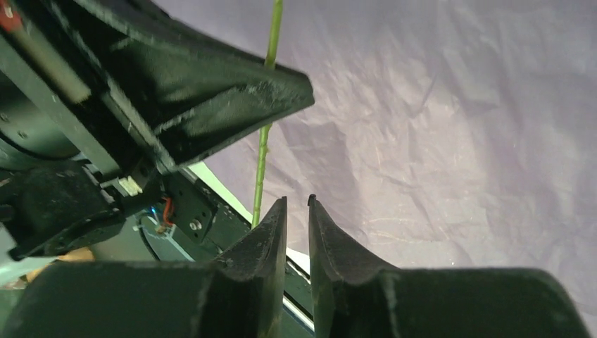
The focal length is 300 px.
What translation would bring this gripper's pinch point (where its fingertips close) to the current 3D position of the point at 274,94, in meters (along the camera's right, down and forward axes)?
(-0.012, -0.055, 0.003)

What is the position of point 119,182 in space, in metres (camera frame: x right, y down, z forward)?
(-0.083, 0.006, 0.138)

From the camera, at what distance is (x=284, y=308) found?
1.155 ft

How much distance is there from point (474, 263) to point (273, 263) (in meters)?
0.214

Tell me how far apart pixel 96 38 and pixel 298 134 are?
161 mm

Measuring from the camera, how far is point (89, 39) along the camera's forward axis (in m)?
0.119

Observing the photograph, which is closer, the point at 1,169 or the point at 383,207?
the point at 1,169

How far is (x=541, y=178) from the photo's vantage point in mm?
192

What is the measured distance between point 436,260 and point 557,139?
120 mm

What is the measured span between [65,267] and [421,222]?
0.795 ft

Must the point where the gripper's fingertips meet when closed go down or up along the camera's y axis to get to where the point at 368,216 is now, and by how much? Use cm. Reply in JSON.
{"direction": "down", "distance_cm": 2.4}

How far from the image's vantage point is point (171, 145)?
0.150m

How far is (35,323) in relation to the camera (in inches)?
1.14

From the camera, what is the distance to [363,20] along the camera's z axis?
0.687ft

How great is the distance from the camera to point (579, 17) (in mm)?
159

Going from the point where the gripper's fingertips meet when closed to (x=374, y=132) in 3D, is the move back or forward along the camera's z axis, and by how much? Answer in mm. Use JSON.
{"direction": "forward", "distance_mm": 86}

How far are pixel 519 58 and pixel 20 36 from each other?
0.785 feet

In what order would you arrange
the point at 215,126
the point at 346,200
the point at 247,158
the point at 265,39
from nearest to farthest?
the point at 215,126, the point at 265,39, the point at 346,200, the point at 247,158

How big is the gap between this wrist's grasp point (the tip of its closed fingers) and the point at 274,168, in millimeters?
129

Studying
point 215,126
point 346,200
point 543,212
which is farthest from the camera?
point 346,200

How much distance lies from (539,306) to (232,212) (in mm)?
334

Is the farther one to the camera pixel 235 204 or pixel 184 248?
pixel 184 248

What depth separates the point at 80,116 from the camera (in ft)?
0.410

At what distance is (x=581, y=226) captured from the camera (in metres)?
0.190

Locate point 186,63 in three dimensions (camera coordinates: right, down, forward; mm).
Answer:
(-52, -48, 137)

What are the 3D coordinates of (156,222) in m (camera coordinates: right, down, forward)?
(-0.196, 0.072, 0.409)

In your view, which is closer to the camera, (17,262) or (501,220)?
(501,220)
